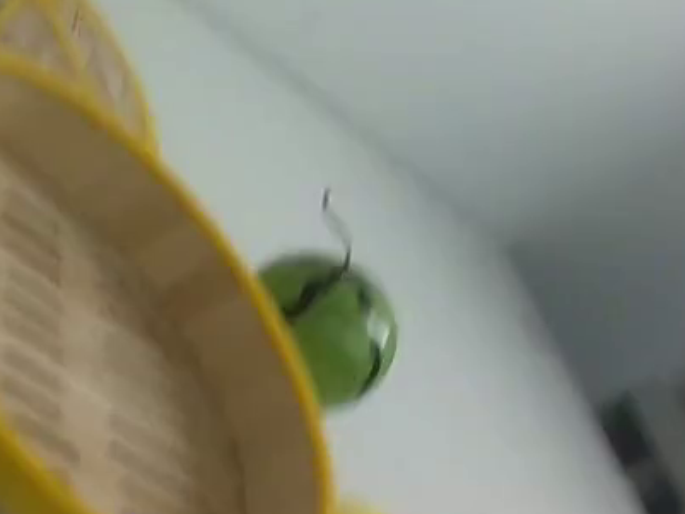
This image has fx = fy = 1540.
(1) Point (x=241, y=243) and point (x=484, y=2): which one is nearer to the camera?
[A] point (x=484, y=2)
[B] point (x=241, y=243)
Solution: B
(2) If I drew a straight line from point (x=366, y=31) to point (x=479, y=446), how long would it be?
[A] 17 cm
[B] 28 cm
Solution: B
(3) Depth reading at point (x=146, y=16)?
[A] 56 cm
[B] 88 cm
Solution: B
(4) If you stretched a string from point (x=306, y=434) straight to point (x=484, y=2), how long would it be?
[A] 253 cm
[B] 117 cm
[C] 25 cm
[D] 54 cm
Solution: D
